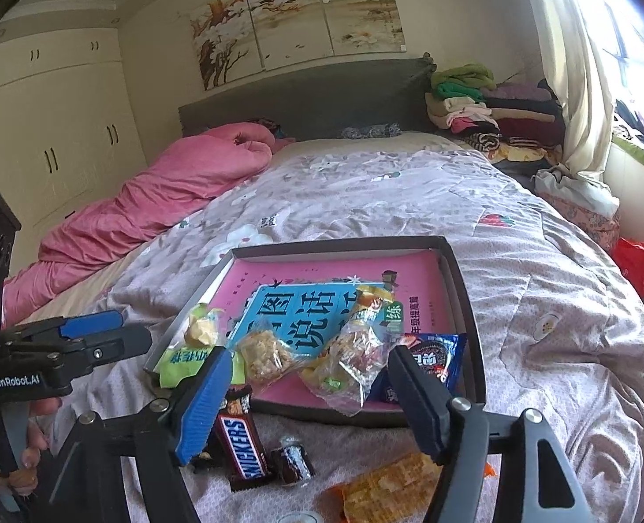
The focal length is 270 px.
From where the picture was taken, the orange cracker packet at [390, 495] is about 4.4 inches away.
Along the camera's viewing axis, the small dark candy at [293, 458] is 5.8 inches out.
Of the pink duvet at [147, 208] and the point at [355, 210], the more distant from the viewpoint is the pink duvet at [147, 208].
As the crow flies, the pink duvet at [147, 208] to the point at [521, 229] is 34.8 inches.
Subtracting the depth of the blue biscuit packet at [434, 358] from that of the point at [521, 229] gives 7.0 inches.
